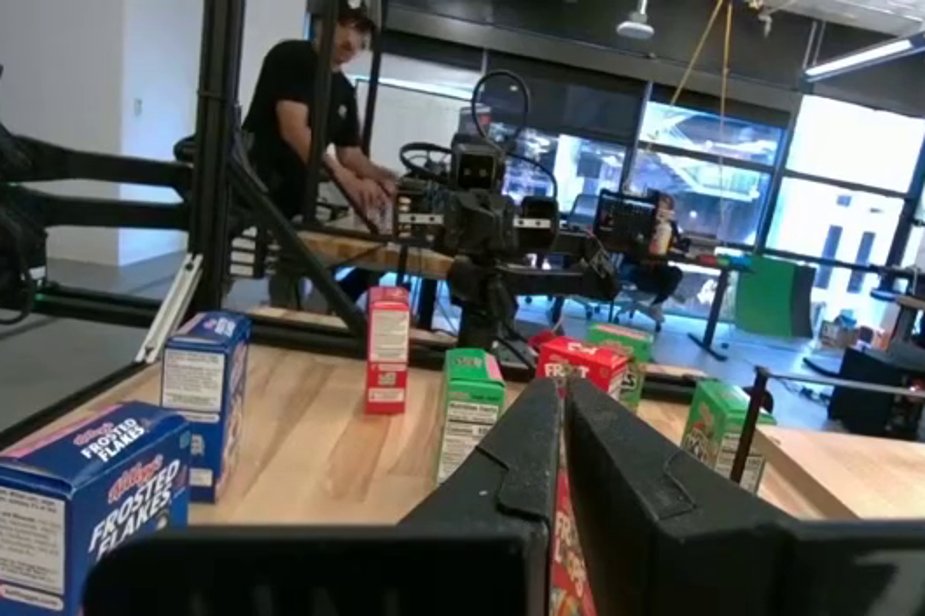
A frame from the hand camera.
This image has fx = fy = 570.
Could you work out how far sideways the hand must move to line up with the blue cereal box @ (208, 343) in inches?
Left 8.6 inches
How much further along its pointing direction must the tool tip go to reach the level of the green box @ (721, 401) in inches?
12.0 inches
Compute the distance along the gripper's forward axis from the finger tips to the blue cereal box @ (208, 343). Answer in inches.
10.0 inches
